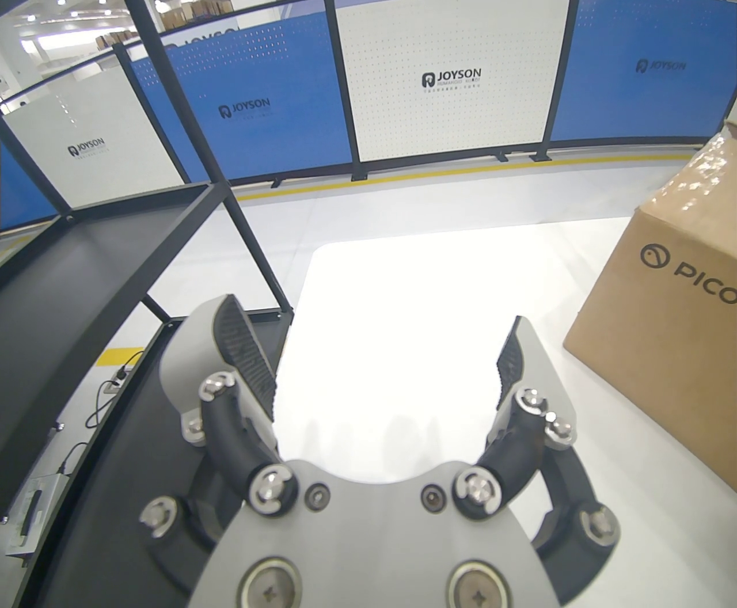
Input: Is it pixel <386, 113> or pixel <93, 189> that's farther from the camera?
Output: Pixel <93, 189>.
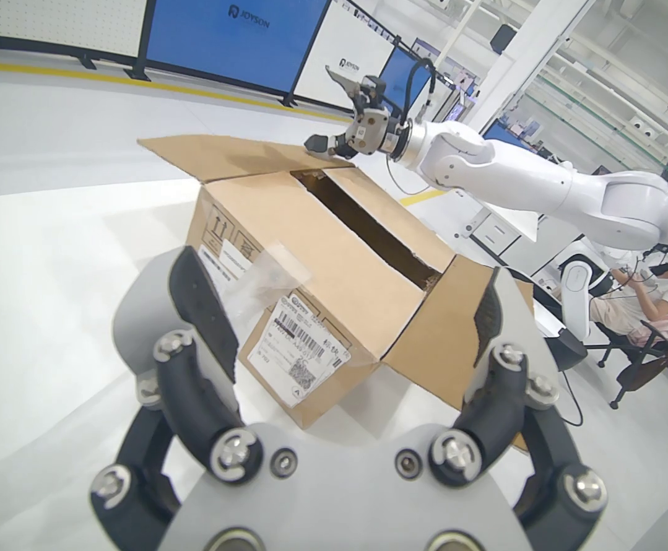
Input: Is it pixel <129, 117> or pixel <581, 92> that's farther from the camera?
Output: Pixel <581, 92>.
